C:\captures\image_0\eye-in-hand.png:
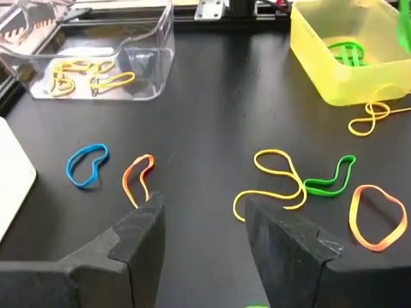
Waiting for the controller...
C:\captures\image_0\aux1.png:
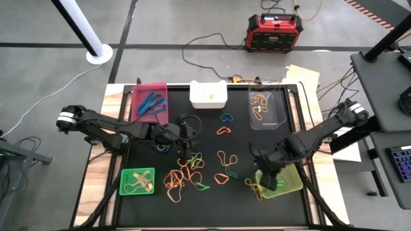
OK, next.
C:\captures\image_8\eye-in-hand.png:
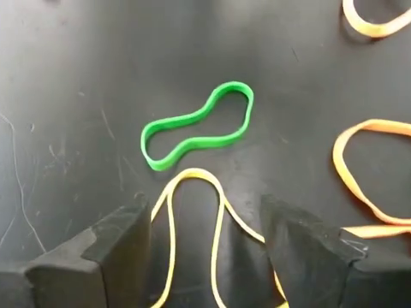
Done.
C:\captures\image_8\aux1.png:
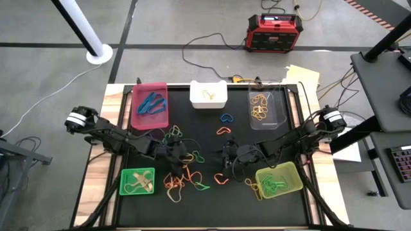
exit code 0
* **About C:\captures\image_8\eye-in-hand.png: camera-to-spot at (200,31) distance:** 18.1 cm.
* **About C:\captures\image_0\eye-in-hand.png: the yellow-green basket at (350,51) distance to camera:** 45.9 cm.
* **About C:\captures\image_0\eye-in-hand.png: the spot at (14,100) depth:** 42.9 cm.
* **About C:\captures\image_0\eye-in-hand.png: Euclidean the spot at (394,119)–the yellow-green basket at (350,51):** 15.1 cm.
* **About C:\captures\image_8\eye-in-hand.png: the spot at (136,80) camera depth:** 16.5 cm.
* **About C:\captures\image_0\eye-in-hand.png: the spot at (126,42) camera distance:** 33.5 cm.
